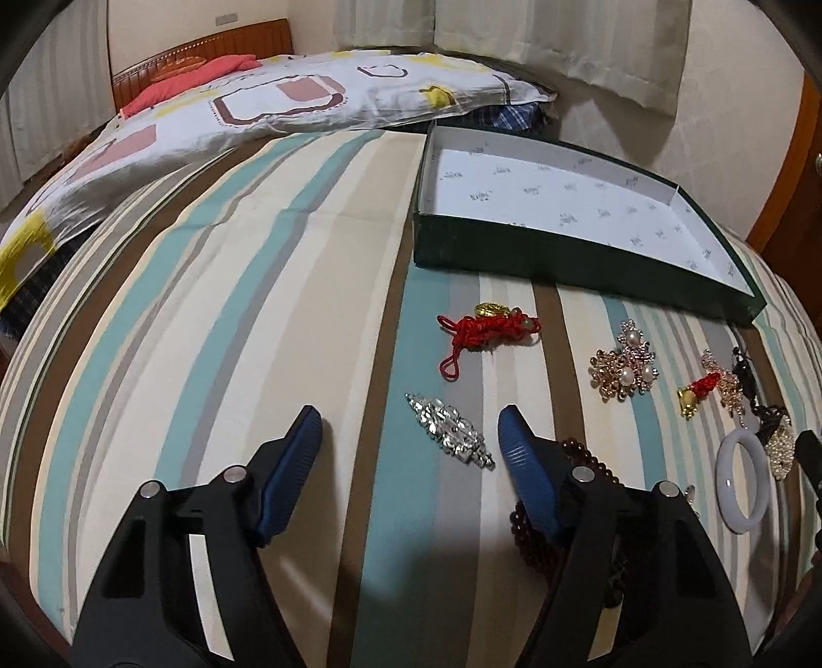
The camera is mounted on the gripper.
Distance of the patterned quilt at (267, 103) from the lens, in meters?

0.425 m

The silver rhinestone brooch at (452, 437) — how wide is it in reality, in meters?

0.016 m

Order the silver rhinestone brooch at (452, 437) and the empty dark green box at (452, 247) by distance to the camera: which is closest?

the silver rhinestone brooch

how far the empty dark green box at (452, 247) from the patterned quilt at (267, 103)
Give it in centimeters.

53.4 cm

